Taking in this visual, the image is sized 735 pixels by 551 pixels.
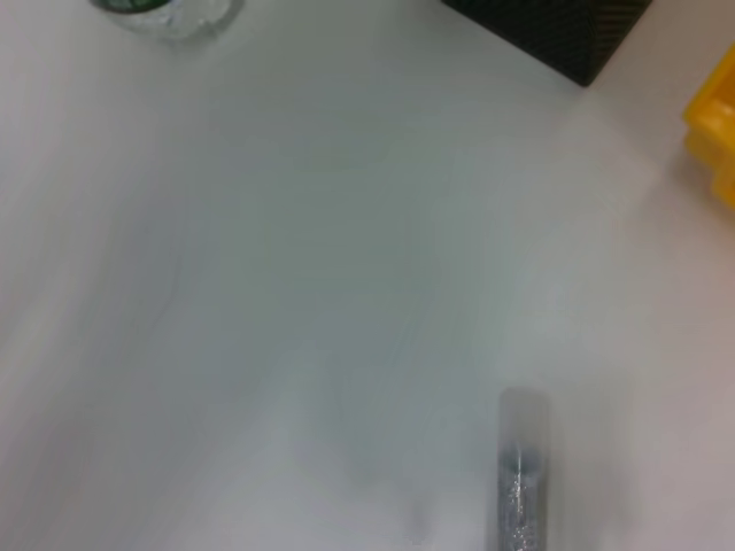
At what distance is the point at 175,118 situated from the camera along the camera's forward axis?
10.39 inches

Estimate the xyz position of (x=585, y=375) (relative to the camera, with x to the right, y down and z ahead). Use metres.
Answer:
(0.065, 0.031, 0.217)

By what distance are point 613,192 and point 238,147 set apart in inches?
5.21

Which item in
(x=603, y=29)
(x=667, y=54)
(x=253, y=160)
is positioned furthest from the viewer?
(x=253, y=160)

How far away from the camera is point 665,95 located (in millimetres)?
223

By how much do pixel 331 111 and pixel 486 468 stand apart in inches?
5.25

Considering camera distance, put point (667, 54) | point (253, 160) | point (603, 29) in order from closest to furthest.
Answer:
point (603, 29), point (667, 54), point (253, 160)

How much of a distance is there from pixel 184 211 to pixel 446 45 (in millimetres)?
112

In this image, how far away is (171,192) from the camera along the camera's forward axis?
0.853ft

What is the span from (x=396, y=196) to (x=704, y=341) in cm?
10.7

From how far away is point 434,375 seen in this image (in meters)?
0.228

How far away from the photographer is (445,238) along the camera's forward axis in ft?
0.765

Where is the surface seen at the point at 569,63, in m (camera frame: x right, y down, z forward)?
(0.060, -0.067, 0.219)

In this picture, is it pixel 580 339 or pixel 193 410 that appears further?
pixel 193 410

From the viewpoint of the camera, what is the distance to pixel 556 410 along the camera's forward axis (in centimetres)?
21.8

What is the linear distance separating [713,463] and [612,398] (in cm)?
3.3

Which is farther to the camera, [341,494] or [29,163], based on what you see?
[29,163]

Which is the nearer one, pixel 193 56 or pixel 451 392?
pixel 451 392

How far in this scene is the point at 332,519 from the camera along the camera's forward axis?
229 mm

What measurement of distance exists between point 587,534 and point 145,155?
0.202 meters

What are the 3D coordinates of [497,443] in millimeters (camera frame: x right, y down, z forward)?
(39, 53, 220)

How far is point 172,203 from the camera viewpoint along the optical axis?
25.9 centimetres

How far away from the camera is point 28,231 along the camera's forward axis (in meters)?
0.273
